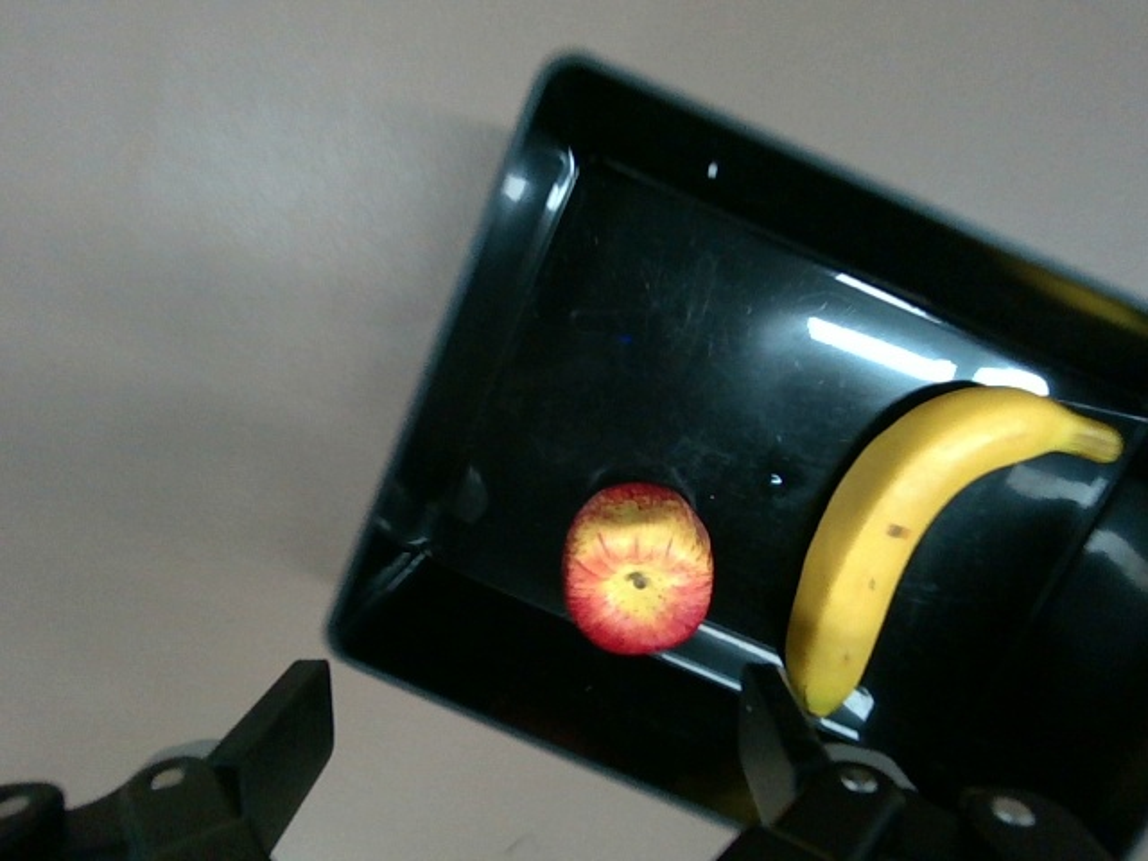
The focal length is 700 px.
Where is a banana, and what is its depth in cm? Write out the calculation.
Location: (879, 537)
Endpoints: (787, 634), (1049, 400)
Apparent size = sqrt((1049 - 787)**2 + (634 - 400)**2) = 351 px
Real size ~ 16.0 cm
Depth = focal length * real size / apparent size = 700 * 16.0 / 351 = 31.9 cm
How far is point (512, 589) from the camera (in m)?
0.370
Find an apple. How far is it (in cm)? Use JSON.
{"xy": [637, 565], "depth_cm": 29.3}
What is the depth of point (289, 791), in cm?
12.9
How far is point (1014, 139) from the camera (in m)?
0.316
